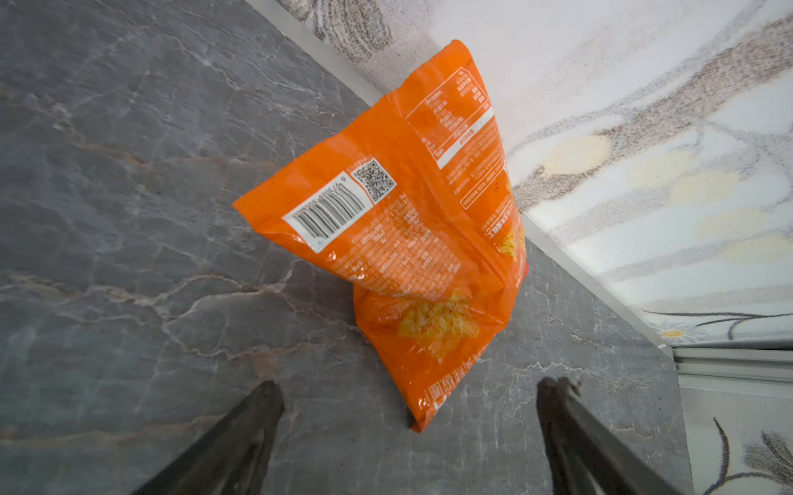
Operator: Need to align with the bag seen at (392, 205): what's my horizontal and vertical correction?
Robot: Left 1 cm, then up 5 cm.
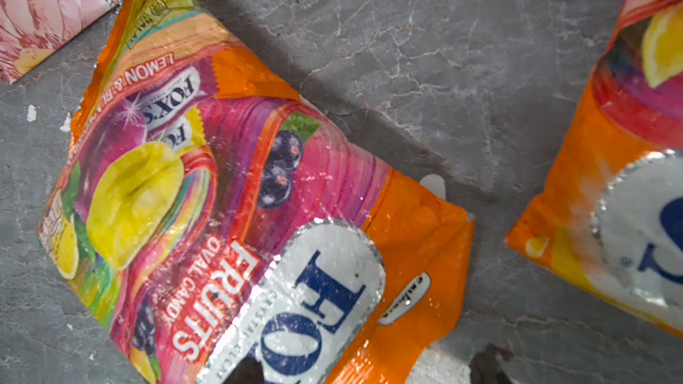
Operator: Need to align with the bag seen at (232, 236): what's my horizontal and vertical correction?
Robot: Left 4 cm, then up 2 cm.
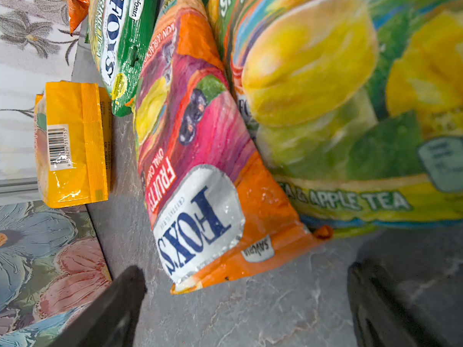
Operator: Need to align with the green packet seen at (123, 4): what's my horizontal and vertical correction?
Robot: Left 10 cm, then up 8 cm.
